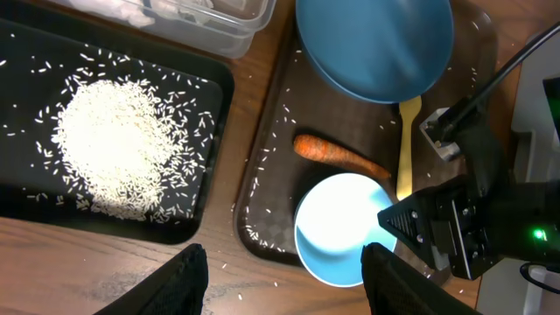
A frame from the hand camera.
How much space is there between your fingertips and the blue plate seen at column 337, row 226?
0.260 m
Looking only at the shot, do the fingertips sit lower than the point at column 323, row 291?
No
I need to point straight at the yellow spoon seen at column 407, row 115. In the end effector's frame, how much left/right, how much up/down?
Right 0.165 m, then down 0.041 m
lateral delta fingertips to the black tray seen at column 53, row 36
Left 0.233 m
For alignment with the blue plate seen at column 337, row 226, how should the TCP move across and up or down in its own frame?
Right 0.066 m, then down 0.151 m
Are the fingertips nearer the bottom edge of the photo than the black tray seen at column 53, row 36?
Yes
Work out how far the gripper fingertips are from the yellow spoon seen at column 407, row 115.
0.336 m
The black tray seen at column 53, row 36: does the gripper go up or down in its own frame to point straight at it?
Up
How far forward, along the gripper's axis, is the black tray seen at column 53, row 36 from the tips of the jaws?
0.241 m
